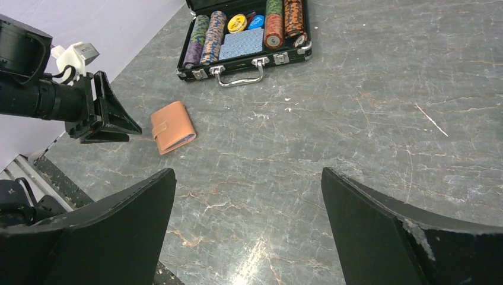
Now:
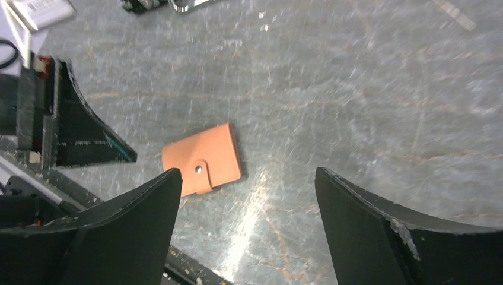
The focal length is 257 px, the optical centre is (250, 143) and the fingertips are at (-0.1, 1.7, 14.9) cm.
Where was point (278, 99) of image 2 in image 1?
[292, 166]
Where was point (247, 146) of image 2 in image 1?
[262, 200]
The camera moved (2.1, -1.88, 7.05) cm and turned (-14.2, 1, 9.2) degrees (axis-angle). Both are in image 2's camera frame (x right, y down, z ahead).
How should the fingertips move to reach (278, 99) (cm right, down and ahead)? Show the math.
In image 1: (292, 166)
Lens distortion: small
Corrected for the turn = (292, 166) rotated by (14.2, -1, -9.2) degrees = (286, 95)
Shift in x = 286 − 278 = 8 px, too small to triangulate
Depth ≈ 33.6 cm
Right of the camera = (x − centre x) × depth ÷ focal length = (278 − 250) × 33.6 ÷ 257 = 3.7 cm
Down from the camera = (y − centre y) × depth ÷ focal length = (99 − 143) × 33.6 ÷ 257 = -5.8 cm
From the fingertips = (right, down, depth) − fingertips = (3.7, -5.8, 33.6) − (-0.1, 1.7, 14.9) = (3.8, -7.5, 18.7) cm
Between the fingers? no
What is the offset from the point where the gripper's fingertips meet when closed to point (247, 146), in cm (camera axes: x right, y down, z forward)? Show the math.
In image 1: (262, 200)
Lens distortion: small
Corrected for the turn = (262, 200) rotated by (14.2, -1, -9.2) degrees = (261, 133)
Shift in x = 261 − 247 = 14 px
Pixels from centre = 261 − 250 = 11 px
Depth = (focal length × move right − pixels from centre × move ahead) ÷ shift = (257 × 2.1 − 11 × 7.05) ÷ 14 = (539.7 − 77.55) ÷ 14 = 462.15 ÷ 14 = 33.0 cm
Right of the camera = (x − centre x) × depth ÷ focal length = (247 − 250) × 33.0 ÷ 257 = -0.4 cm
Down from the camera = (y − centre y) × depth ÷ focal length = (146 − 143) × 33.0 ÷ 257 = 0.4 cm
From the fingertips = (right, down, depth) − fingertips = (-0.4, 0.4, 33.0) − (-0.1, 1.7, 14.9) = (-0.3, -1.3, 18.1) cm
Between the fingers? no
